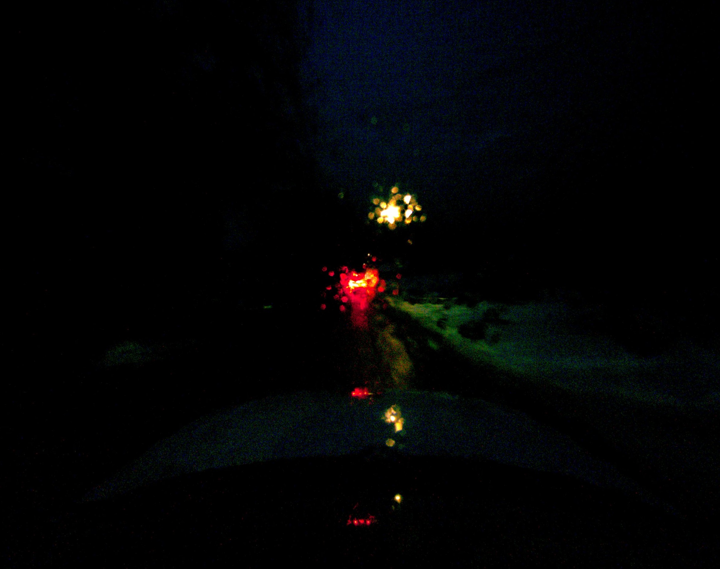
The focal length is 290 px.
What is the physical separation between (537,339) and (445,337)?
6.37 ft

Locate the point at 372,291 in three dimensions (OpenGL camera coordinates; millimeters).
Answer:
(3119, -1834, -72605)

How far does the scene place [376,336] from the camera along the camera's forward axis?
782cm

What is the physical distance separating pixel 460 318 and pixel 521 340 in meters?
3.63

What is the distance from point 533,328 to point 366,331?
443cm

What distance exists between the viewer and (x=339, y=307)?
1580 centimetres

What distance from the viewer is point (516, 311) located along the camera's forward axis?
11.2 m

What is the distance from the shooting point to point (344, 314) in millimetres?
12441

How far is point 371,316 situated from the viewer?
39.7ft

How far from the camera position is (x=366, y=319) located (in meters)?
11.1

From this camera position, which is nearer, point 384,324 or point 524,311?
point 384,324

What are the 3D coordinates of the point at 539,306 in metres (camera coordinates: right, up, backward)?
(7.37, -0.90, -12.13)

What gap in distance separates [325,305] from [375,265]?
182ft

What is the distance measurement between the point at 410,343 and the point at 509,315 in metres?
4.93

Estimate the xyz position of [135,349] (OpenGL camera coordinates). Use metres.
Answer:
(-5.04, -1.44, -6.56)

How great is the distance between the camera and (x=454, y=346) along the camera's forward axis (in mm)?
6195

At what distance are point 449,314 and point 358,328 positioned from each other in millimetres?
4307

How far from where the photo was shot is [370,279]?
238ft

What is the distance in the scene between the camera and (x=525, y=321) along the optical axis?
8.98 metres
